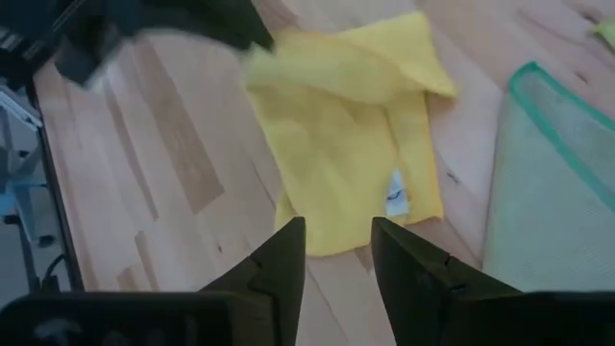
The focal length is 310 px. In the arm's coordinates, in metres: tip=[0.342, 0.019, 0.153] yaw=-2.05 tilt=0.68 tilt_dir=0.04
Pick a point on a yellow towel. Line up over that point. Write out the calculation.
Yellow towel: pixel (336, 86)
Spot straight below the gripper: (396, 238)
Error right in the picture ≈ -0.028 m
Error up in the picture ≈ 0.107 m
Picture right, in the arm's axes = (cos(yaw), sin(yaw)) = (cos(-2.05), sin(-2.05)) = (-0.461, -0.887)
Picture up, in the arm's axes = (-sin(yaw), cos(yaw)) = (0.887, -0.461)
Move = error right · picture right + error up · picture up = -0.028 · (-0.461, -0.887) + 0.107 · (0.887, -0.461) = (0.108, -0.024) m
Goal = tip + move = (0.342, 0.019) + (0.108, -0.024) = (0.450, -0.005) m
Length of the move = √(0.108² + (-0.024)²) = 0.111 m
Lined up to begin with (within 0.02 m)? 0.111 ≥ 0.02, so no
